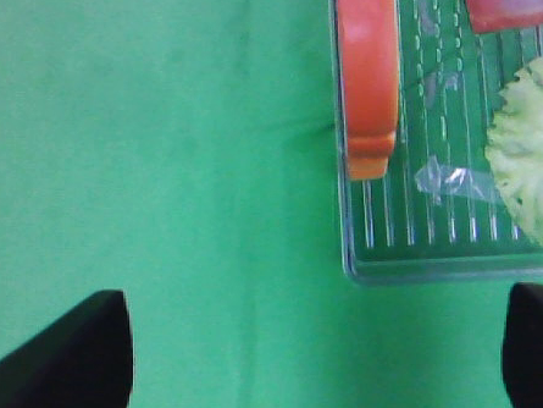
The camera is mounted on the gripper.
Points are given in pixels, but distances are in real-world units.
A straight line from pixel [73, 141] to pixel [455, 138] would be 7.9 inches long.
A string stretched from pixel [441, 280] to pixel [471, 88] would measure 4.1 inches.
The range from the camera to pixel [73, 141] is 12.8 inches.
